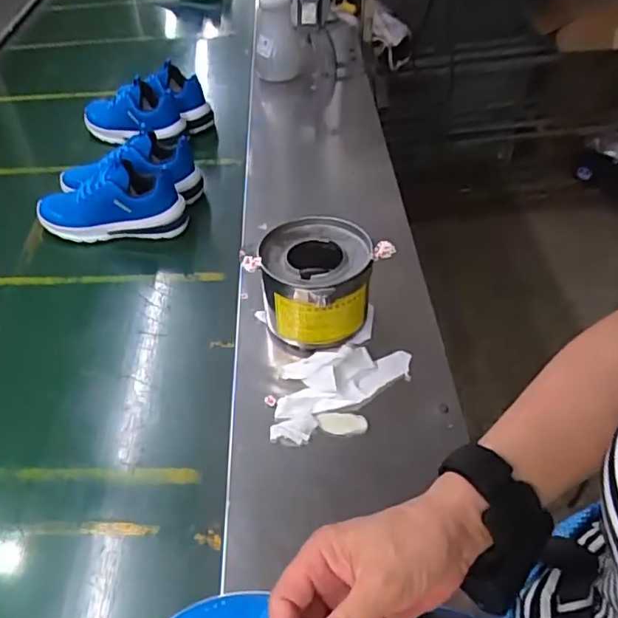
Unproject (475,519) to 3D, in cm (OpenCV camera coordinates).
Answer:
(9.0, 11.7, 32.2)

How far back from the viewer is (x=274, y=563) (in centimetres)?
53.6

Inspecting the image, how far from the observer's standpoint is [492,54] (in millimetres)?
1753

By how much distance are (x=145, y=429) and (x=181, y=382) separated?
0.276ft

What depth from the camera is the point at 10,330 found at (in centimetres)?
76.5

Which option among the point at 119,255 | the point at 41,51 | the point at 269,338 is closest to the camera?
the point at 269,338

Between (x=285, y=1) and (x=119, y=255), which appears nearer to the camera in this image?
(x=119, y=255)

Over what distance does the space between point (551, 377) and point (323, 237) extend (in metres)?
0.42

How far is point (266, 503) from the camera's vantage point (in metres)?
0.59

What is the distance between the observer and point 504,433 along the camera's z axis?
14.20 inches

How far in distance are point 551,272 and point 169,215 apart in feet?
4.38

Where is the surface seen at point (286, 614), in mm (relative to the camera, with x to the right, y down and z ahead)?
(-13, 163, 296)

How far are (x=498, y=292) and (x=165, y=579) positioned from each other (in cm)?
153.3

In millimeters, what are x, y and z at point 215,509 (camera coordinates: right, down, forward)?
(-104, 221, 605)

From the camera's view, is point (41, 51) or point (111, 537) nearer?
point (111, 537)

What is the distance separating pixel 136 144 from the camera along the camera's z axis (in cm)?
96.6

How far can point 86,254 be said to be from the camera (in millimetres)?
950

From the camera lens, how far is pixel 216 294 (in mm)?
847

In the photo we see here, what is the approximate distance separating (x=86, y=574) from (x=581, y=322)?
161.6cm

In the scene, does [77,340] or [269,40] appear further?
[269,40]

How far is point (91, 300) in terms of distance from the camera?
32.58 inches

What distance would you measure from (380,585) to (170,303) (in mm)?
615

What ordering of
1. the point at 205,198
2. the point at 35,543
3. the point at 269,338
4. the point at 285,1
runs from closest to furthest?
the point at 35,543, the point at 269,338, the point at 205,198, the point at 285,1
